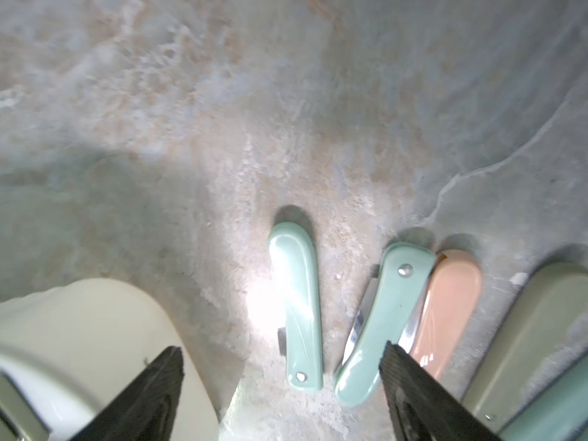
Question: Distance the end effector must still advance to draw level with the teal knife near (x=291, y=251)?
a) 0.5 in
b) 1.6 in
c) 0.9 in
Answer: b

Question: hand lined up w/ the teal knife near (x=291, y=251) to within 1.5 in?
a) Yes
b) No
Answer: a

